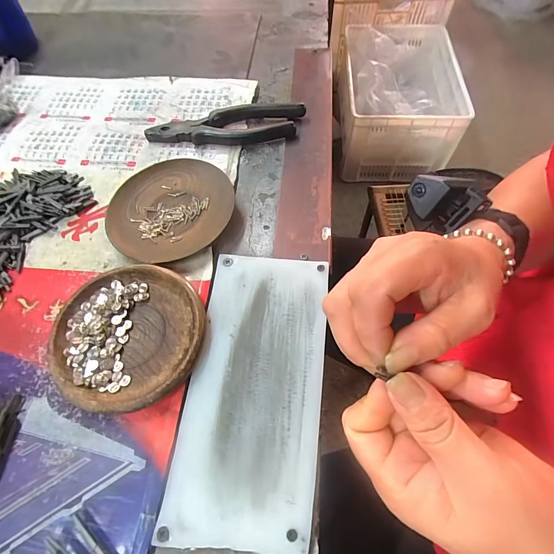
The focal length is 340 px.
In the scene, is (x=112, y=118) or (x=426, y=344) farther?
(x=112, y=118)

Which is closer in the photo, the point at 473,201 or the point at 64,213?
the point at 473,201

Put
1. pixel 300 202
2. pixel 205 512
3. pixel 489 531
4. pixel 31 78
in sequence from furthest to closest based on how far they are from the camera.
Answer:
1. pixel 31 78
2. pixel 300 202
3. pixel 205 512
4. pixel 489 531

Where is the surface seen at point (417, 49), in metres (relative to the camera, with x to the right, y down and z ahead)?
(0.506, -0.817, 1.211)

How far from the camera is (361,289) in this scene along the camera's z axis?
0.160 metres

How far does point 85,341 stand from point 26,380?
5.7 centimetres

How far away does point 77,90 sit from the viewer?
42.5 cm

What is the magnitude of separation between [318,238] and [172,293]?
0.133 metres

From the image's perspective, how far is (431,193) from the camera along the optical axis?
26.0 cm

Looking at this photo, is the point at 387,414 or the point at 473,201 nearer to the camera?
the point at 387,414

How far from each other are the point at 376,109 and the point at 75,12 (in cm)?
79.4

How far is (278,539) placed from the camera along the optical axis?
19.6cm

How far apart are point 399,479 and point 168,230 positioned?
25.8cm

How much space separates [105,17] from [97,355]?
55.1 cm

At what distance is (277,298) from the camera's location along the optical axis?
0.268 meters

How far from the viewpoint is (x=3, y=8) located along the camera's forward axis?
0.439 meters

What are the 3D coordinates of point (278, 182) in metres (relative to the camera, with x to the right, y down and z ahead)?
(0.002, -0.094, 0.335)

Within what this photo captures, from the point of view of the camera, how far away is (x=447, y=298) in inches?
7.10

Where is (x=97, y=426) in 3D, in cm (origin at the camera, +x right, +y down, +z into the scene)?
(-12.6, 10.5, 23.7)

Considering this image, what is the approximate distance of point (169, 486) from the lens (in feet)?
0.691

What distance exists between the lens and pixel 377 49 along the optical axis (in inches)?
42.86

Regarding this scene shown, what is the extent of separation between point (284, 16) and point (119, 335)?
1.662 ft

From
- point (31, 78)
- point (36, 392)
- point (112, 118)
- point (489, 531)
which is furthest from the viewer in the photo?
point (31, 78)
